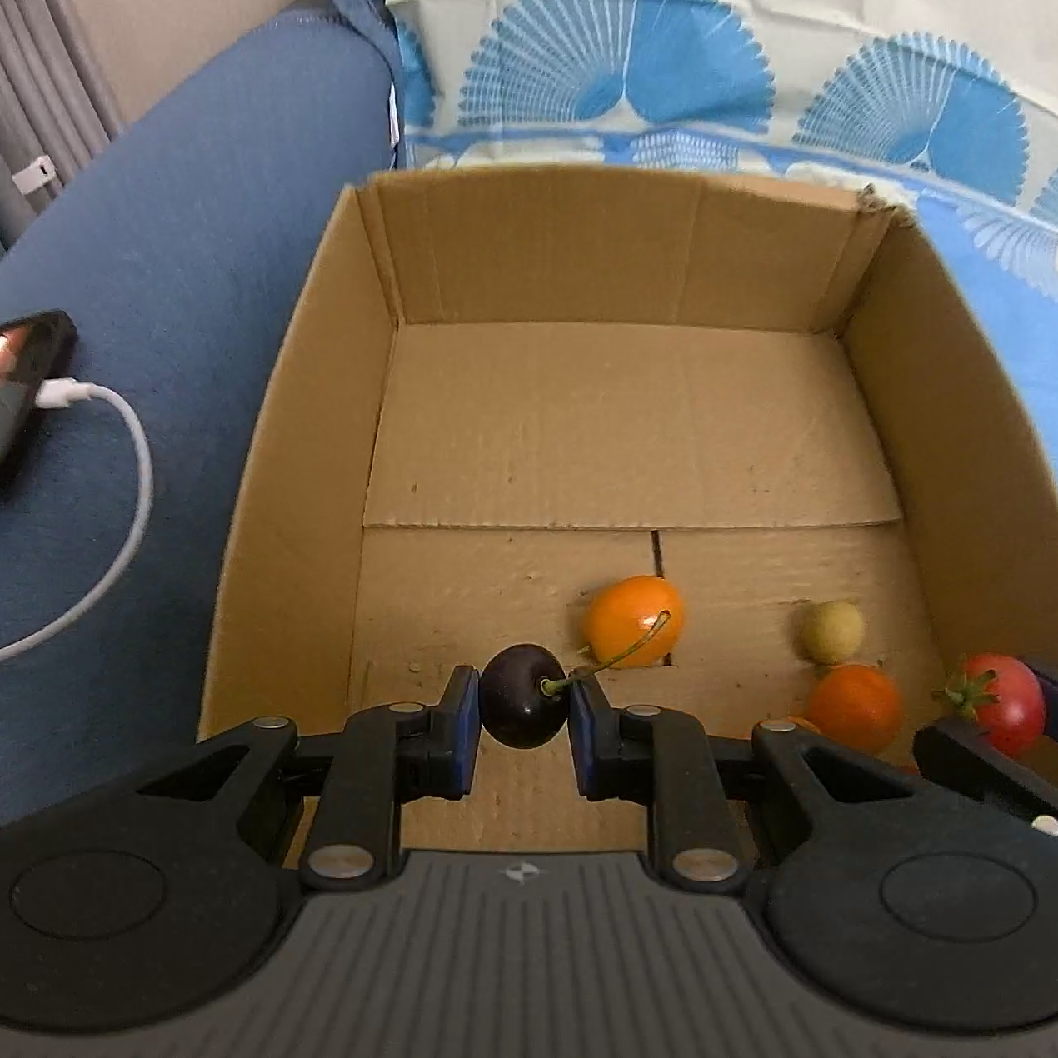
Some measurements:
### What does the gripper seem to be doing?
It seems to be picking up or placing a small, dark, round fruit.

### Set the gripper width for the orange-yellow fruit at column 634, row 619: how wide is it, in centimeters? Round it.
approx. 4 cm

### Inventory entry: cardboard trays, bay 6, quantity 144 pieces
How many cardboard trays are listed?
The entry lists 144 pieces.

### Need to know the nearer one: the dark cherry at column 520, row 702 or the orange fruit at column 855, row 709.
the dark cherry

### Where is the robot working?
It is working over an open cardboard box beside blue upholstery and patterned fabric.

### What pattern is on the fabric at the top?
Blue fan-like shapes

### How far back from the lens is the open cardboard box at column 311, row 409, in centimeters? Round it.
approx. 22 cm

